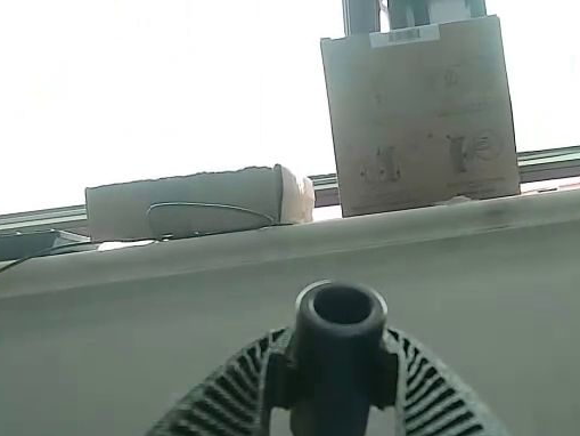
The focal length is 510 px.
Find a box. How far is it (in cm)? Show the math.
Pixel: (421, 97)
Endpoints: (332, 127), (509, 104)
Size in the image = √((509 - 332)² + (127 - 104)²) = 178 px
Physical size ≈ 18.2 cm
Distance = focal length × physical size / size in the image = 510 × 18.2 / 178 = 52.1 cm
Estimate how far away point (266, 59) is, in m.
0.775
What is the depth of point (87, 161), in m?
0.757
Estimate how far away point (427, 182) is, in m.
0.521
